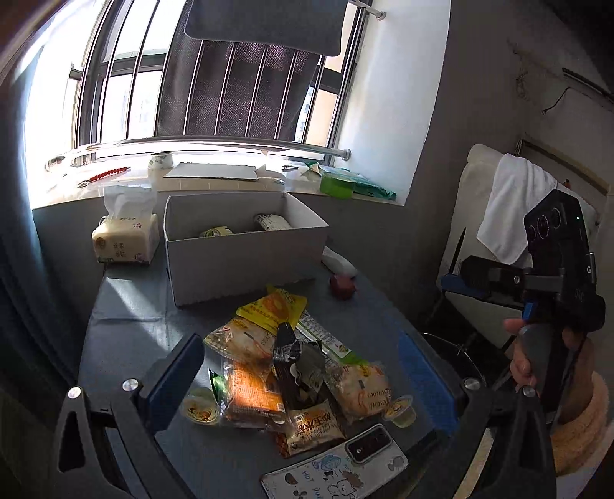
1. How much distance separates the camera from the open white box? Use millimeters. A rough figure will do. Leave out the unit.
371
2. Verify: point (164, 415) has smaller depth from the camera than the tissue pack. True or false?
true
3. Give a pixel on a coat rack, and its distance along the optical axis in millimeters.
coat rack not found
